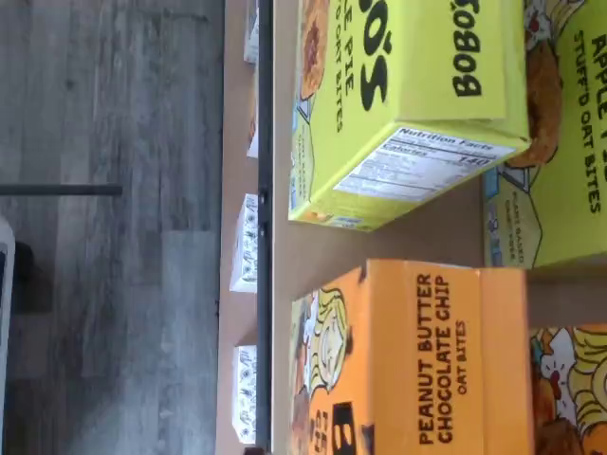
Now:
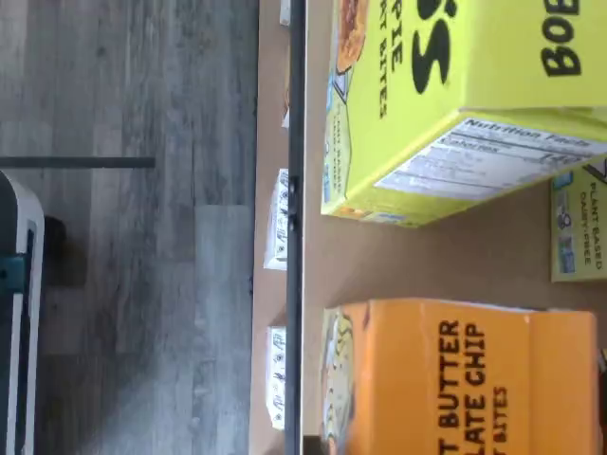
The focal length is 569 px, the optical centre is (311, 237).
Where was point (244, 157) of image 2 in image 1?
[209, 185]
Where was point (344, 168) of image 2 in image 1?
[308, 177]
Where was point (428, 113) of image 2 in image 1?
[373, 125]
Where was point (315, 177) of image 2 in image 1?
[283, 189]
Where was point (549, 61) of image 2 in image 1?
[458, 85]
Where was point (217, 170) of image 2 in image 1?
[184, 197]
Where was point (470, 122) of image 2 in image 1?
[403, 130]
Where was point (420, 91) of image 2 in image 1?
[367, 109]
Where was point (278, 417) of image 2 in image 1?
[245, 432]
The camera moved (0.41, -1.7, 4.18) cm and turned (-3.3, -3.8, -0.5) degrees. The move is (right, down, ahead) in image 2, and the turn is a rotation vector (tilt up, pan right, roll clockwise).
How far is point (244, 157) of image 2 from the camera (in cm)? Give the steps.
In image 1: (209, 185)
Lens distortion: small
With the camera's turn undone = (209, 185) rotated by (3.3, 3.8, 0.5) degrees = (248, 152)
Disparity in y = 152 − 157 = -5 px, too small to triangulate
Depth by eye ≈ 101.2 cm
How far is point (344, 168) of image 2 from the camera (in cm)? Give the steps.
In image 1: (308, 177)
Lens distortion: small
With the camera's turn undone = (308, 177) rotated by (3.3, 3.8, 0.5) degrees = (347, 144)
Disparity in y = 144 − 168 = -24 px
Pixels from centre = 144 − 237 = -93 px
Depth = (focal length × move down − pixels from centre × move ahead) ÷ disparity = (569 × (-1.7) − (-93) × 4.18) ÷ (-24) = (-967.3 − (-388.74)) ÷ (-24) = -578.56 ÷ (-24) = 24.1 cm
